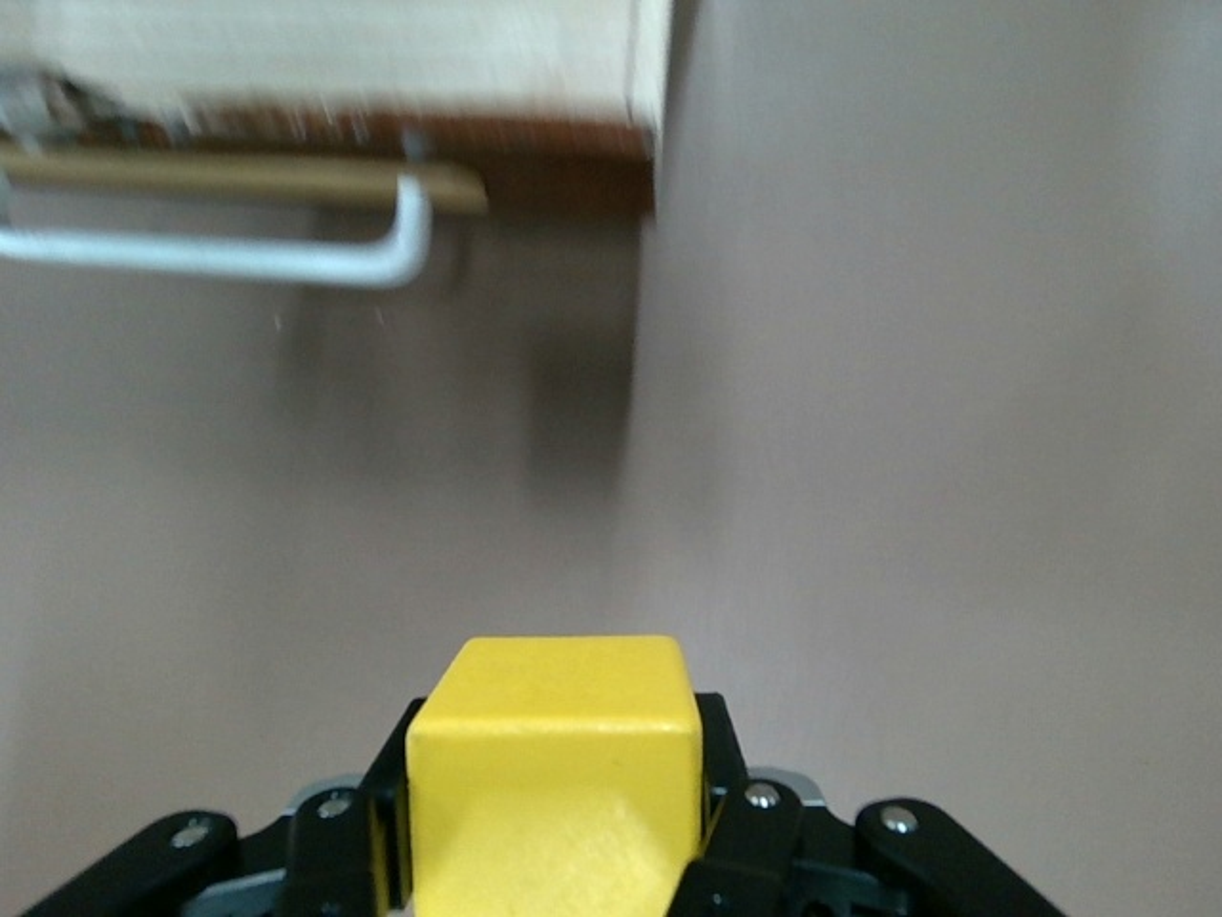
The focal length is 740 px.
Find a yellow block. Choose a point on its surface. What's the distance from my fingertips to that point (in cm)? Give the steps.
Where the fingertips would meet: at (567, 730), depth ≈ 16.4 cm
Yellow block: at (554, 746), depth ≈ 12.6 cm
Ahead = object depth - fingertip depth = 12.6 - 16.4 = -3.8 cm
Right of the fingertips ≈ 0.0 cm
Down from the fingertips ≈ -1.1 cm
Straight-line distance = sqrt(ahead^2 + right^2 + down^2) = sqrt((-3.8)^2 + 0.0^2 + (-1.1)^2) = 4.0 cm
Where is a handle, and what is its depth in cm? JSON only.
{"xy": [388, 262], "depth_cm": 26.6}
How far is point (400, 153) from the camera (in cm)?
26.3
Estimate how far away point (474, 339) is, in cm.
37.6
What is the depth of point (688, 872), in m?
0.091
